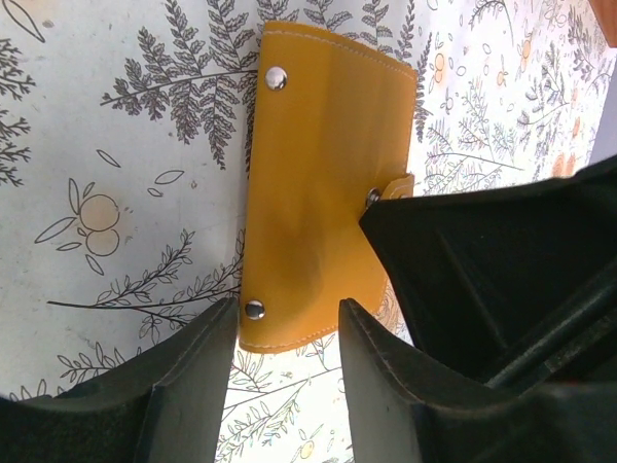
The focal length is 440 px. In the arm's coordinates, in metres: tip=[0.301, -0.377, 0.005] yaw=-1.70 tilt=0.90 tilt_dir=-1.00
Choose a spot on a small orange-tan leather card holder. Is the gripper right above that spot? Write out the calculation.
Small orange-tan leather card holder: pixel (333, 113)
Spot straight below the gripper: (274, 301)
Gap right in the picture ≈ 0.021 m
Gap up in the picture ≈ 0.062 m
Picture right, in the arm's axes = (cos(yaw), sin(yaw)) = (cos(-1.70), sin(-1.70)) = (-0.129, -0.992)
Picture up, in the arm's axes = (-sin(yaw), cos(yaw)) = (0.992, -0.129)
Move = gap right × picture right + gap up × picture up = 0.021 × (-0.129, -0.992) + 0.062 × (0.992, -0.129) = (0.059, -0.029) m
New position = tip + move = (0.301, -0.377) + (0.059, -0.029) = (0.360, -0.406) m
Length of the move = √(0.059² + (-0.029)²) = 0.066 m
Lined up (within 0.02 m)? 0.066 ≥ 0.02, so no
